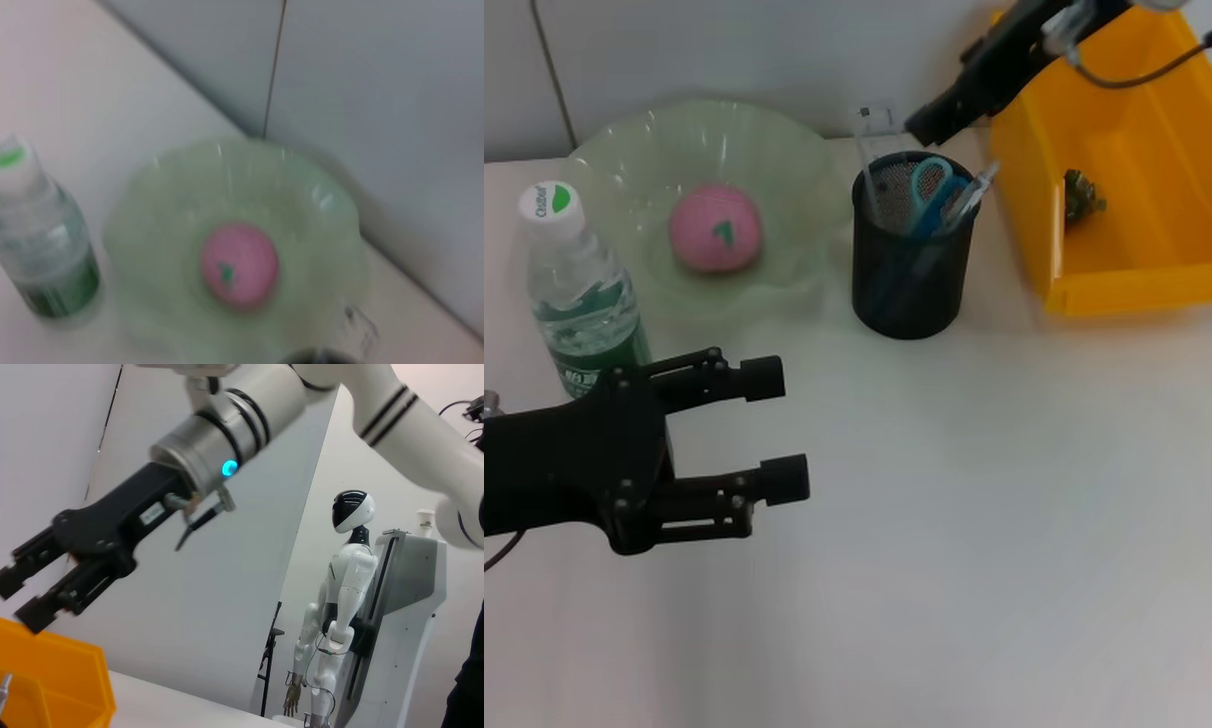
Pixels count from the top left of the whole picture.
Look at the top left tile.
How far does the bottle at (39,243) sit from the pink peach at (239,264), in centimeters?
14.9 centimeters
How far does the pale green fruit plate at (321,212) sit from pixel (228,211), in centimeters?
9.2 centimeters
How far does pixel (293,330) sit from pixel (215,24), in centimeters?
31.9 centimeters
How far does pixel (57,136) sit from pixel (306,102), in centimeters?
26.7 centimeters
